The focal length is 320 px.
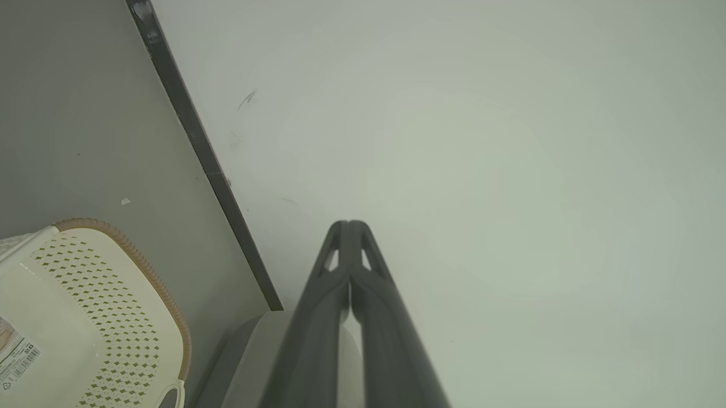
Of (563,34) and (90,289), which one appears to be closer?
(90,289)

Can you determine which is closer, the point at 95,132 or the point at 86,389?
the point at 86,389

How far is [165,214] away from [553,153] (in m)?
0.797

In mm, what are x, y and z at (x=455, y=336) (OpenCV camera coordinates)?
(290, 416, 1013)

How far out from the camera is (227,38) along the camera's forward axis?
566 millimetres

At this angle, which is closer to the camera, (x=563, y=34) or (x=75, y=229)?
(x=75, y=229)

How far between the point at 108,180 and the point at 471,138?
66.7 centimetres

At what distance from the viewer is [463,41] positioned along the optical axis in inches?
21.29

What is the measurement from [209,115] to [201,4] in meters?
0.218

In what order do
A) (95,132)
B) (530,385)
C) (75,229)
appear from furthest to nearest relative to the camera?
1. (530,385)
2. (95,132)
3. (75,229)

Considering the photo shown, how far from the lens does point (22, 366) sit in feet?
1.156

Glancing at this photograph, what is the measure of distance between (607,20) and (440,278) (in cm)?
66.5

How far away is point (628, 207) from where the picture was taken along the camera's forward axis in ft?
2.266

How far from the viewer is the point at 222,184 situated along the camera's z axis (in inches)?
30.05

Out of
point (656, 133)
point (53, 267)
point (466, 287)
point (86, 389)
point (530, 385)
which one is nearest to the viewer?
point (53, 267)

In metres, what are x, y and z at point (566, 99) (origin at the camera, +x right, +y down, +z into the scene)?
(0.383, -0.196, 0.578)

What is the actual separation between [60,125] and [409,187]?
629 mm

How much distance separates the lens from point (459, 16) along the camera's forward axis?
0.519 metres

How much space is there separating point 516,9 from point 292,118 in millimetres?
457

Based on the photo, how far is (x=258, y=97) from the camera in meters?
0.629

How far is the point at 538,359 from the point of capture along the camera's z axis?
1.037 metres

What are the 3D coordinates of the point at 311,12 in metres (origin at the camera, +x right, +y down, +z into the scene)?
(-0.091, -0.342, 0.531)

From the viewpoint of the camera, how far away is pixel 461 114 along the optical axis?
0.615 meters
